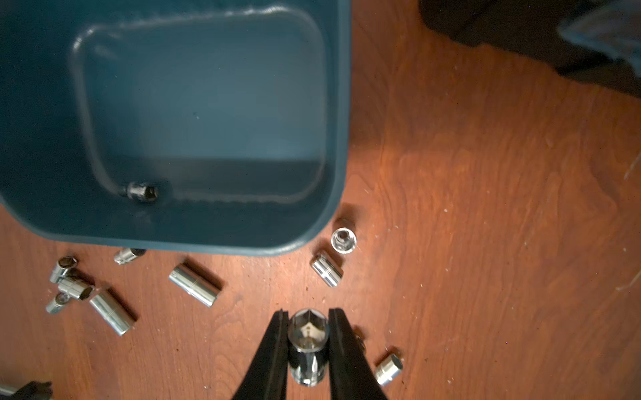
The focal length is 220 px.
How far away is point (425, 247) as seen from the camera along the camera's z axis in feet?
0.604

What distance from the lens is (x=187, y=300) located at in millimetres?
232

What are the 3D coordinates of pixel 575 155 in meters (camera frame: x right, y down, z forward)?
(0.184, -0.027, 0.156)

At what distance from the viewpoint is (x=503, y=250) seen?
0.177 metres

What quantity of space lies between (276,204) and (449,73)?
15.4cm

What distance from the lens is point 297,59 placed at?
0.538ft

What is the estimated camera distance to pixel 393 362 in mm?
201

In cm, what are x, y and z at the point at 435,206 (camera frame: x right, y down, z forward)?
(9.6, 0.7, 17.6)

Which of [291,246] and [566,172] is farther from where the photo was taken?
[566,172]

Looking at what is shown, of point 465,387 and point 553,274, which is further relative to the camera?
point 465,387

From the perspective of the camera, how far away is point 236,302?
224mm

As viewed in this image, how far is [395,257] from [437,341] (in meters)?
0.086

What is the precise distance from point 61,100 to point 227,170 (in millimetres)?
145

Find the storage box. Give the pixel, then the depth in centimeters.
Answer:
[341, 138], 11.1 centimeters

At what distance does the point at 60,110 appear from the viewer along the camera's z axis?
18.5 cm

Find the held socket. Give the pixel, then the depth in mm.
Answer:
(308, 342), 77 mm

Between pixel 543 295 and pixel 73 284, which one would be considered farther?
pixel 73 284

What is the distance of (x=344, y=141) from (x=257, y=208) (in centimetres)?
10.5

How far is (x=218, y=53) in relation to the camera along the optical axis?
0.560ft
